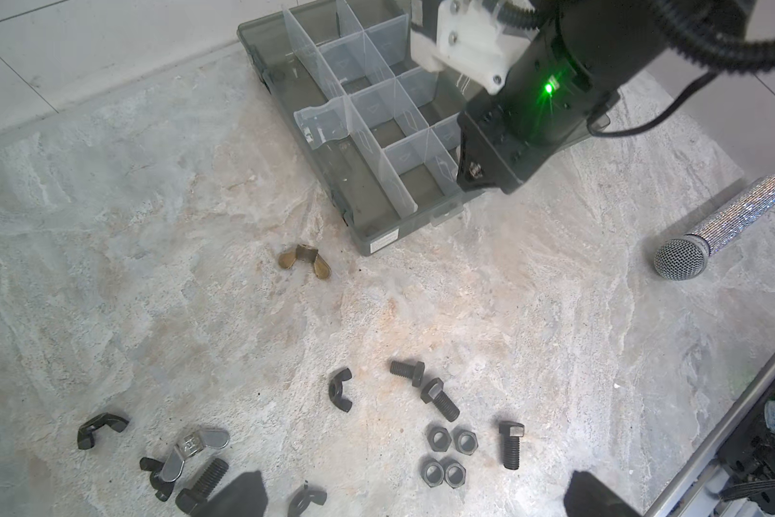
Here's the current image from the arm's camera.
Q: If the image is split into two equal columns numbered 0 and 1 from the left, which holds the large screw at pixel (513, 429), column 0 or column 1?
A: Column 1.
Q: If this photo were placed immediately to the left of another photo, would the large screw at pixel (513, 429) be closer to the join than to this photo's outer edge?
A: Yes.
